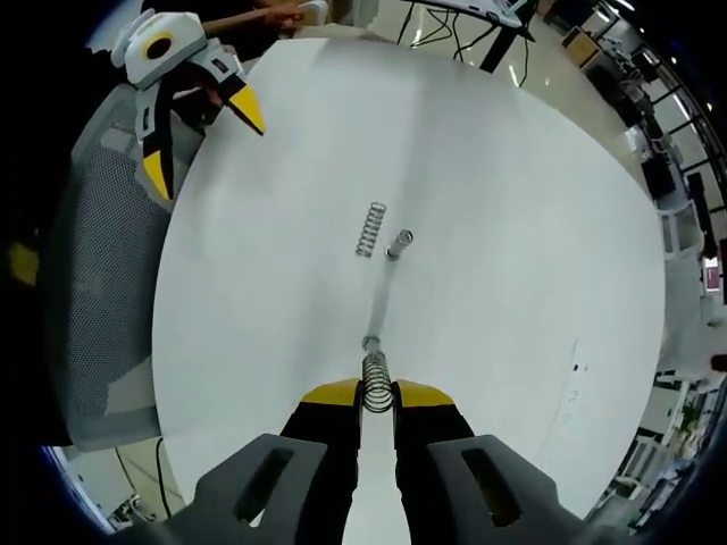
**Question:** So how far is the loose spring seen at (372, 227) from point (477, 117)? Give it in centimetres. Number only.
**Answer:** 23.3

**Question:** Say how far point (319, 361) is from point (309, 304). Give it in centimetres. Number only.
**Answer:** 5.5

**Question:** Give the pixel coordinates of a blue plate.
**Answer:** Not in view

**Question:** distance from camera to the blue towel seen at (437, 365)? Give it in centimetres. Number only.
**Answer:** Can't see any blue towel

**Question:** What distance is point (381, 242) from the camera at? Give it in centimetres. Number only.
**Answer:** 23.1

